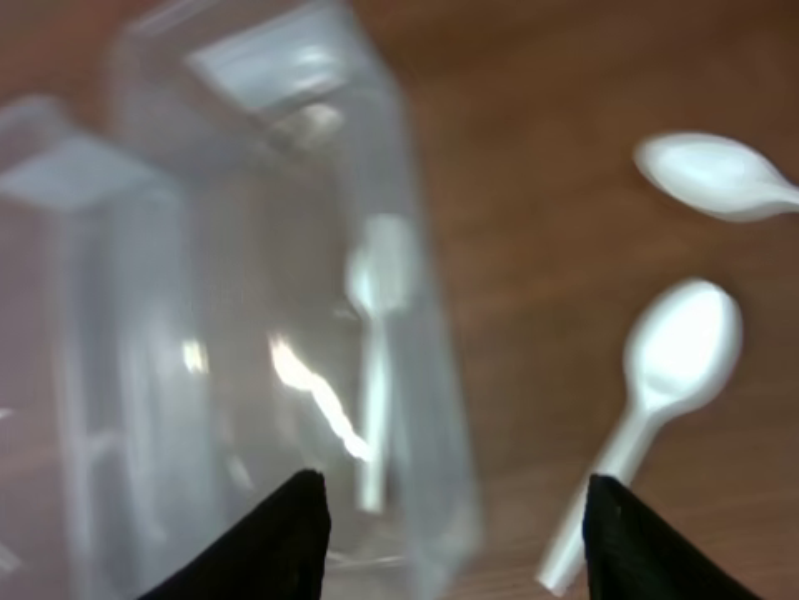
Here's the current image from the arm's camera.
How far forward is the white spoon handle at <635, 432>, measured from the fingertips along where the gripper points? 14.3 cm.
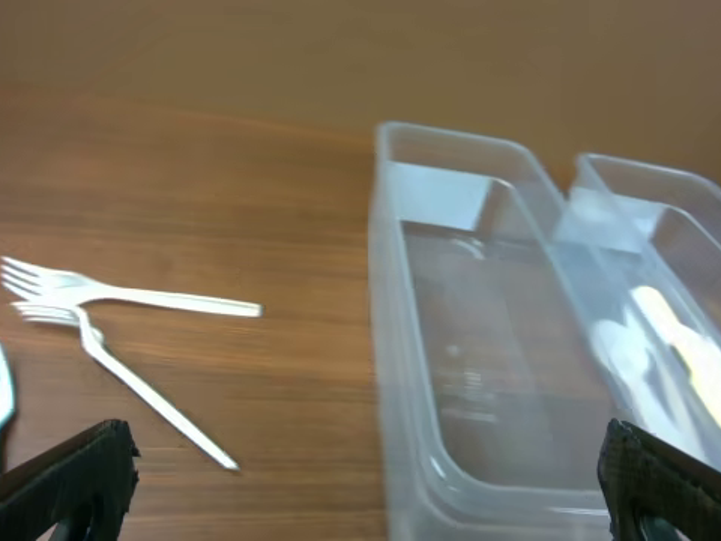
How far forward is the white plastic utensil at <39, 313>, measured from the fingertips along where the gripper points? 18.9 cm.
